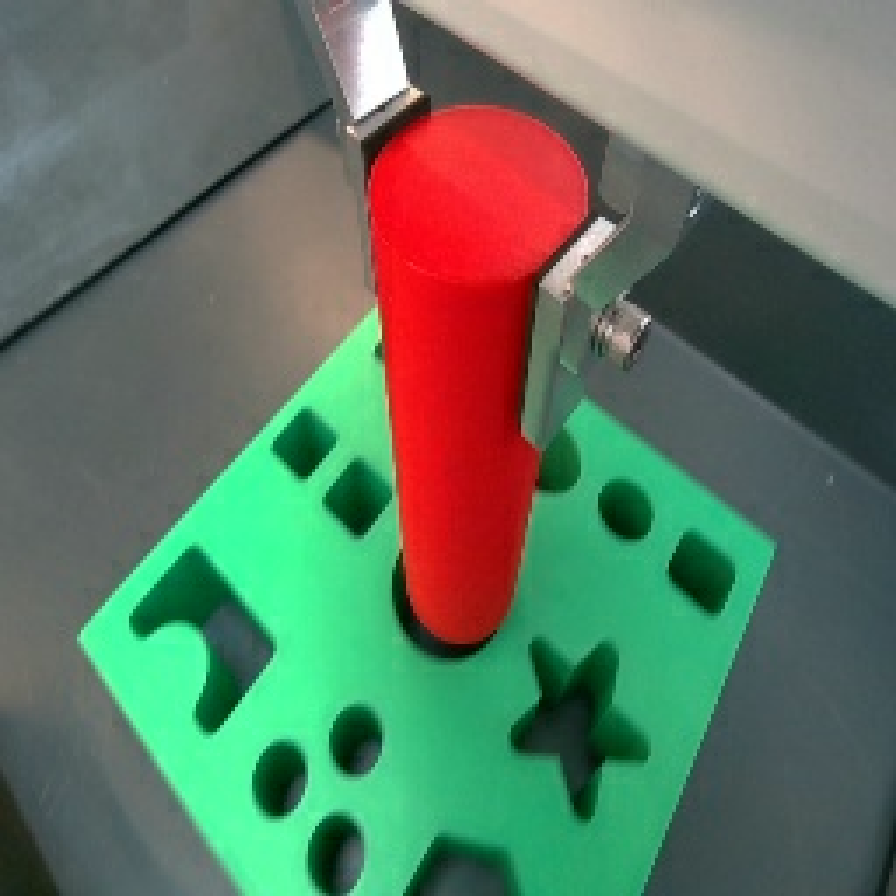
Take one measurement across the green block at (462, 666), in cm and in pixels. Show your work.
Actual span ≈ 24.8 cm
Opposite edges: (158, 546), (695, 759)
Apparent span = √((695 - 158)² + (759 - 546)²) = 578 px
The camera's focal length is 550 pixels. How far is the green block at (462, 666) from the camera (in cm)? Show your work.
Distance = focal length · actual span / apparent span = 550 · 24.8 / 578 = 23.6 cm
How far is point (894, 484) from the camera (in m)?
0.328
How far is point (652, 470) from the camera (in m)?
0.277
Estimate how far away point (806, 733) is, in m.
0.270
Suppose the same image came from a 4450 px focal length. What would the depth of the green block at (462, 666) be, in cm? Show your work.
Distance = focal length · actual span / apparent span = 4450 · 24.8 / 578 = 190.9 cm
